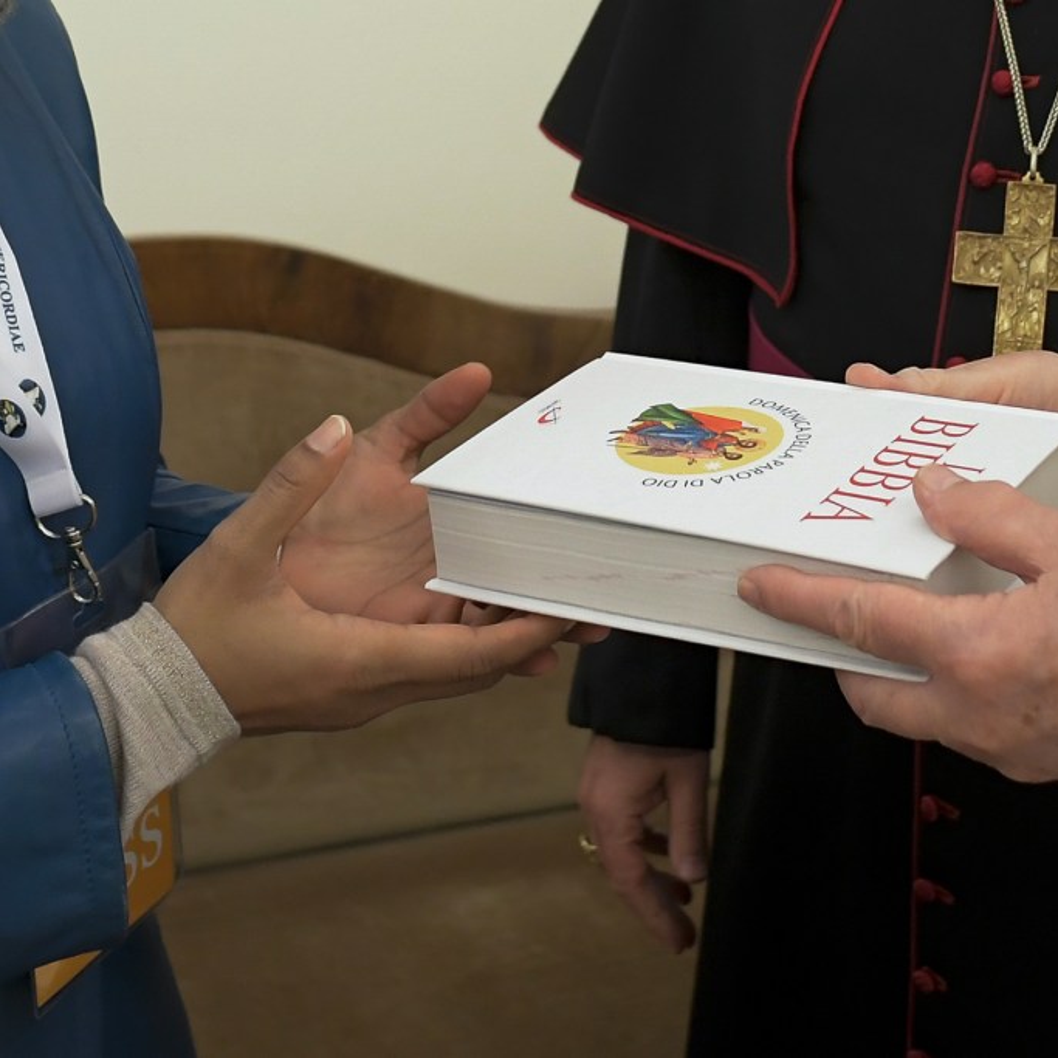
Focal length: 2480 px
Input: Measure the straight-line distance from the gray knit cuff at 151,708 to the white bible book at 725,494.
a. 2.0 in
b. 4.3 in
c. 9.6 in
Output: c
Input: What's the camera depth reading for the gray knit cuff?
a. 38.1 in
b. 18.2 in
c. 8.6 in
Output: a
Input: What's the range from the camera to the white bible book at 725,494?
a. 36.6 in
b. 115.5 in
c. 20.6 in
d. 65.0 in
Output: a
